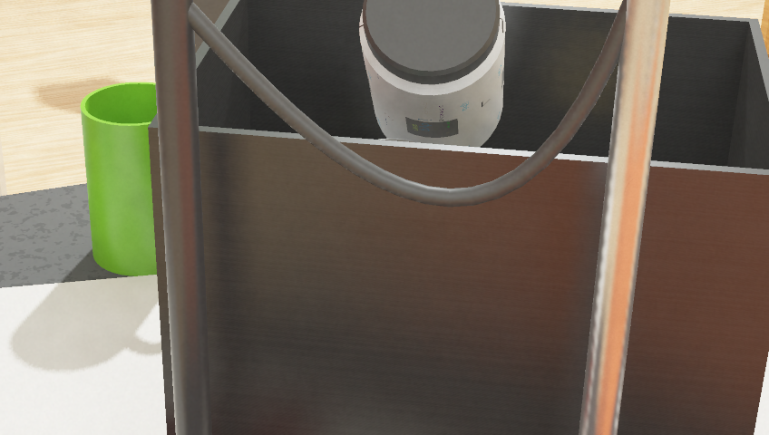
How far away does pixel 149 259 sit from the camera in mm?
985

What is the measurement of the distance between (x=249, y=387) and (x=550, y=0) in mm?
3230

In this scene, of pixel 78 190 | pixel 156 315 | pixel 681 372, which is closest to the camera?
pixel 681 372

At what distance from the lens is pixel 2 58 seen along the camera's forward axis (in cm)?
343.9

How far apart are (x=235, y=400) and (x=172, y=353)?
0.237ft

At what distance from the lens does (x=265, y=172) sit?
0.687 meters

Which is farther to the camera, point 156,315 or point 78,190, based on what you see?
point 78,190

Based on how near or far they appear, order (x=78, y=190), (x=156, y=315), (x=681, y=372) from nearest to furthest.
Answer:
(x=681, y=372), (x=156, y=315), (x=78, y=190)

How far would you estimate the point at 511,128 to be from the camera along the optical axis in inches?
34.37

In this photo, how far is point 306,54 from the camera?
34.15 inches

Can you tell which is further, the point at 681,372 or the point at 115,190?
the point at 115,190

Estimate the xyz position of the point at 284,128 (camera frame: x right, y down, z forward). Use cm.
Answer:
(-6.1, -5.5, 89.3)

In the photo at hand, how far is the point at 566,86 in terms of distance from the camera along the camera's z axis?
85.6 cm

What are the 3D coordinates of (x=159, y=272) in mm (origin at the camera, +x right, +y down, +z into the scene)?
(-112, 27, 722)

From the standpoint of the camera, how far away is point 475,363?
72.3cm

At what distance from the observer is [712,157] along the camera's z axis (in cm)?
86.5

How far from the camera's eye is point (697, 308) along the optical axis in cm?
69.2

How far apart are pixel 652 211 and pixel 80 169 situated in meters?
2.391

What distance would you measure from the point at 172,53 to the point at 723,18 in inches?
13.99

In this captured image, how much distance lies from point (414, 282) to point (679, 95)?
0.237m

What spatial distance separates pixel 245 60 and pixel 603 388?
217 millimetres

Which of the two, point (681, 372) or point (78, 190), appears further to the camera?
point (78, 190)

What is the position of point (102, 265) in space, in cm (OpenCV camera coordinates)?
(-19.3, 3.3, 99.7)
